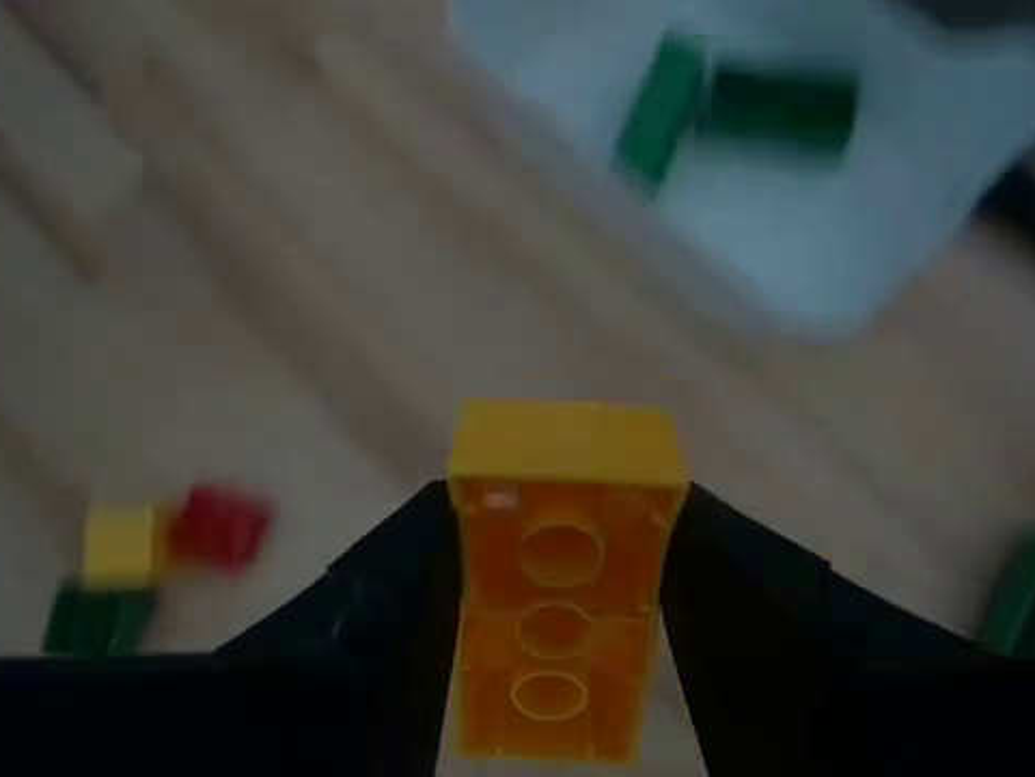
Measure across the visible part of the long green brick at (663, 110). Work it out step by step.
Real span ≈ 2.6 cm
Endpoints: (637, 99), (690, 123)
Span in the image = √((690 - 637)² + (123 - 99)²) = 58 px
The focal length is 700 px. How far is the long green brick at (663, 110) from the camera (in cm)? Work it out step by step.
Distance = focal length × real span / span in the image = 700 × 2.6 / 58 = 31.4 cm
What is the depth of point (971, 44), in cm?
27.1
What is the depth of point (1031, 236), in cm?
31.6
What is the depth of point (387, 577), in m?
0.073
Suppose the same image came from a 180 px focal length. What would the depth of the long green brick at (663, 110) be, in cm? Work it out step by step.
Distance = focal length × real span / span in the image = 180 × 2.6 / 58 = 8.1 cm
